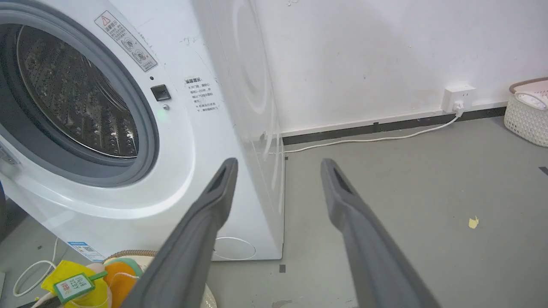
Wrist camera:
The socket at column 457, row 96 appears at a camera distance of 75.1 cm.
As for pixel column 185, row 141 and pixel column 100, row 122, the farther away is pixel column 100, row 122.
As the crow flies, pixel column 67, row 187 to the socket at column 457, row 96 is 121.5 cm.
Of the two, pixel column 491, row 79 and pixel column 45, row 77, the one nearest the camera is pixel column 45, row 77.
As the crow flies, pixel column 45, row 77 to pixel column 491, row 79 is 133.6 cm.
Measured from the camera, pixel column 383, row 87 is 77.2 cm away.
